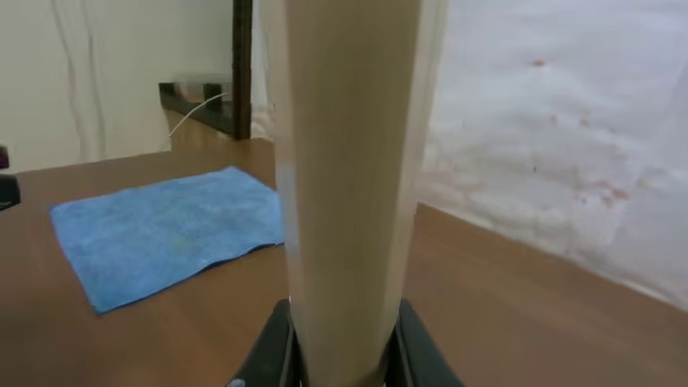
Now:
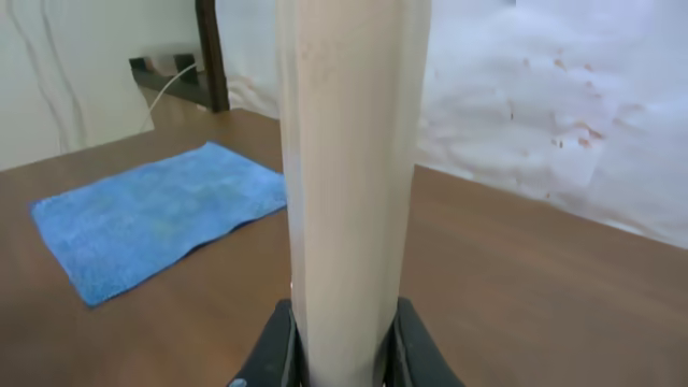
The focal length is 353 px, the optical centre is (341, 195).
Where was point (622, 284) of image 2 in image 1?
[650, 349]
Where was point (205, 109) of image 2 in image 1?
[226, 136]
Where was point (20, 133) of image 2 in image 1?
[44, 141]
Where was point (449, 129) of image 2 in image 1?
[470, 177]
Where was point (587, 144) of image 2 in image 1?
[610, 203]
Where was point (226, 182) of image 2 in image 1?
[245, 205]
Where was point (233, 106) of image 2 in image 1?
[254, 136]
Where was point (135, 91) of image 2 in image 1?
[160, 114]
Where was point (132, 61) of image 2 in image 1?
[162, 85]
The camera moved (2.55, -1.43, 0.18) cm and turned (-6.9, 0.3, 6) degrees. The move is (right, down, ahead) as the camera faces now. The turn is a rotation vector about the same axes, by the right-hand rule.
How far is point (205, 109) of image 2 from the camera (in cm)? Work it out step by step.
Match in image 1: (226, 136)
Lens distortion: small
Without the rotation = (226, 136) rotated by (6.9, -0.3, -6) degrees = (213, 104)
Disparity in x = 213 - 205 = 8 px, too small to triangulate
Depth by eye ≈ 105.8 cm
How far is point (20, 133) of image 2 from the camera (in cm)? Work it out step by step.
Match in image 1: (44, 141)
Lens distortion: small
Without the rotation = (44, 141) rotated by (6.9, -0.3, -6) degrees = (28, 129)
Disparity in x = 28 - 20 = 8 px, too small to triangulate
Depth by eye ≈ 129.8 cm
